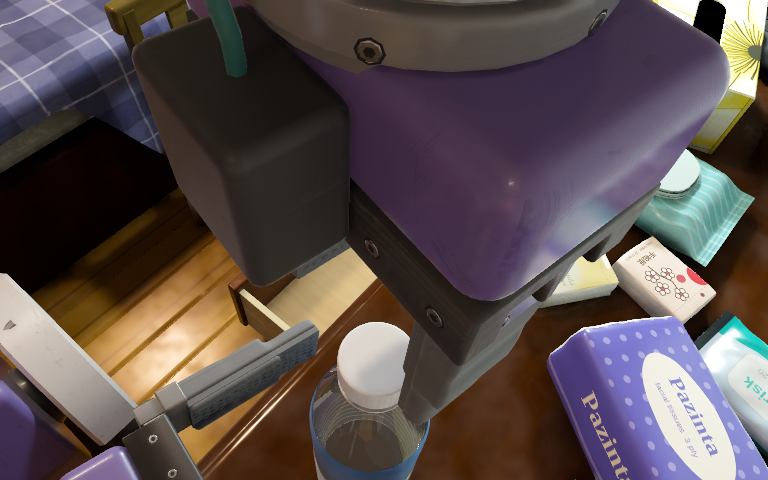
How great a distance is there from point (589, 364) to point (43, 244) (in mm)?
1127

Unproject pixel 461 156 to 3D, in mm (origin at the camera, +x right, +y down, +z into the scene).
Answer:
(10, -10, 70)

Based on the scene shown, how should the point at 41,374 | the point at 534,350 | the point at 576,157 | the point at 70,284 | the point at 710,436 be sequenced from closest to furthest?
1. the point at 576,157
2. the point at 710,436
3. the point at 534,350
4. the point at 41,374
5. the point at 70,284

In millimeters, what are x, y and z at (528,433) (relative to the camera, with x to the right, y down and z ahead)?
(113, 151, 445)

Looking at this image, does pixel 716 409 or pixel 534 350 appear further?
pixel 534 350

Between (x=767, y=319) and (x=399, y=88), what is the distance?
1.860ft

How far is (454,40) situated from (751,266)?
1.939 feet

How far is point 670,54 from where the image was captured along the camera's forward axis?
79mm

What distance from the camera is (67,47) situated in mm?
1009

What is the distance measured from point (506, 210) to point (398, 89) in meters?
0.022

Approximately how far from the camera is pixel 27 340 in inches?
30.97

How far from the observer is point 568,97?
7.3 cm

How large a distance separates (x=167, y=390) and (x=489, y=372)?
0.919 ft

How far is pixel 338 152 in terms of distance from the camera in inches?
3.46

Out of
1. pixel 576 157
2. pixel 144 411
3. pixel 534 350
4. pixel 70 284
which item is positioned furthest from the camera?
pixel 70 284

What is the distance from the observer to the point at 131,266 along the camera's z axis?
126.2 centimetres

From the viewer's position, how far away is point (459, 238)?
3.05 inches

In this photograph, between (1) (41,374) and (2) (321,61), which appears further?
(1) (41,374)

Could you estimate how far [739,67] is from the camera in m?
0.584

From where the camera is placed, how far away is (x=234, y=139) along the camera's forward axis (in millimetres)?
77

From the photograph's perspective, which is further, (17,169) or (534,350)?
(17,169)

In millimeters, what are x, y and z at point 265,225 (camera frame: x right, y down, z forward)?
(-19, -2, 89)

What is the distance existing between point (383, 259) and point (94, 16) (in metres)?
1.183
